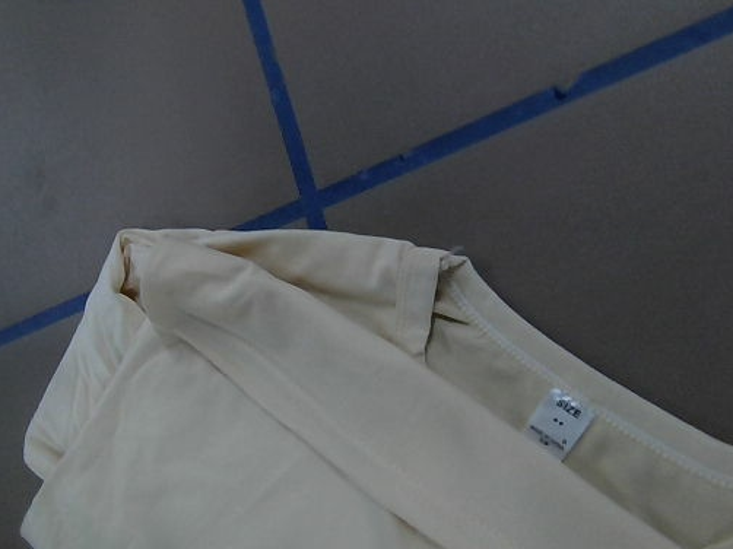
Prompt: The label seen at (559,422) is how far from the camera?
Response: 11.2 inches

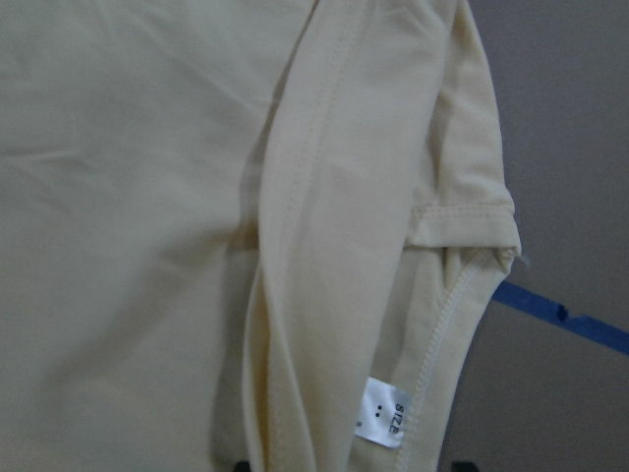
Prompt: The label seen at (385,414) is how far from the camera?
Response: 6.5 inches

